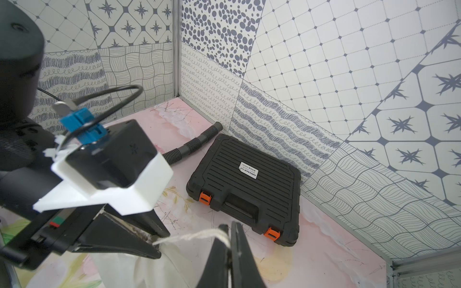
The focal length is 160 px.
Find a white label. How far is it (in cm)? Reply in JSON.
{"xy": [249, 169], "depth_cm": 59.0}
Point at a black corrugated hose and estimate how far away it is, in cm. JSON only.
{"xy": [194, 143], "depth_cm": 66.4}
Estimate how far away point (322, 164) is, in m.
0.596
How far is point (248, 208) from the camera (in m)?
0.526
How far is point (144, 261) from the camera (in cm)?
17.0
